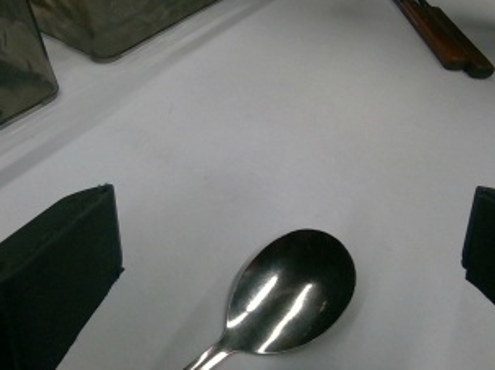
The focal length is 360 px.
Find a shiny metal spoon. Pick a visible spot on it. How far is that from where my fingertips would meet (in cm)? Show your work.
Where the fingertips would meet: pixel (290, 198), depth ~ 11.4 cm
Shiny metal spoon: pixel (296, 281), depth ~ 13.2 cm
Forward = object depth - fingertip depth = 13.2 - 11.4 = 1.8 cm
Right of the fingertips ~ 0.4 cm
Down from the fingertips ~ 3.2 cm
Total distance = sqrt(forward**2 + right**2 + down**2) = sqrt(1.8**2 + 0.4**2 + 3.2**2) = 3.7 cm
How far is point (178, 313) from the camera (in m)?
0.130
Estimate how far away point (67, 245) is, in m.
0.068
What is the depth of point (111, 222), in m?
0.082
